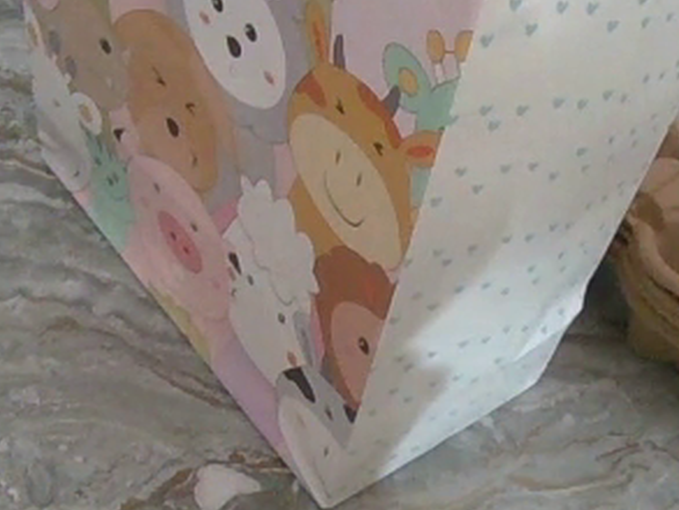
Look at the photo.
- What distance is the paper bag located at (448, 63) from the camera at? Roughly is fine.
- about 8 in
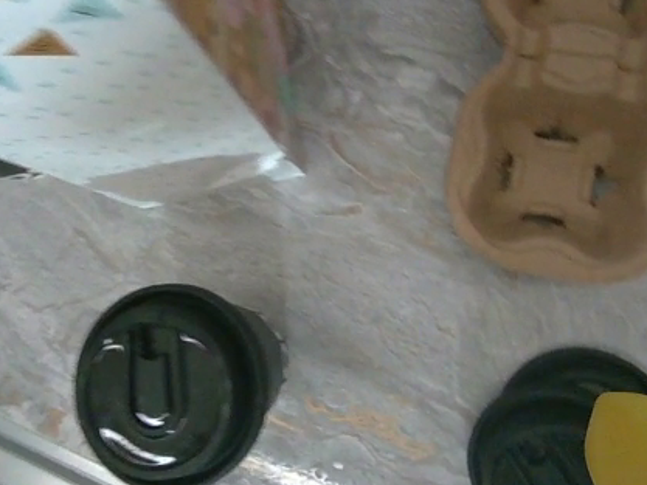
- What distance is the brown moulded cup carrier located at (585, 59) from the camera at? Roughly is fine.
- about 11 in
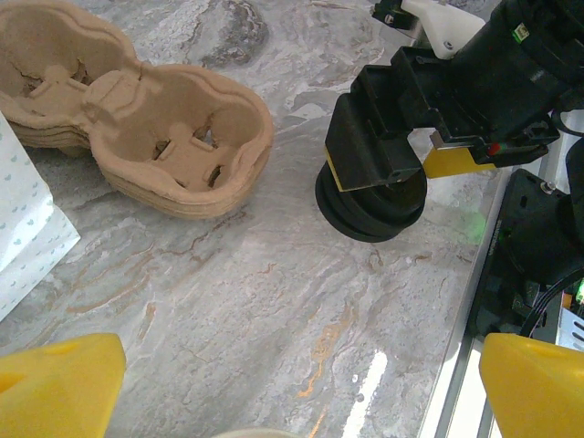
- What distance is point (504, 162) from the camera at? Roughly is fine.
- about 9 in
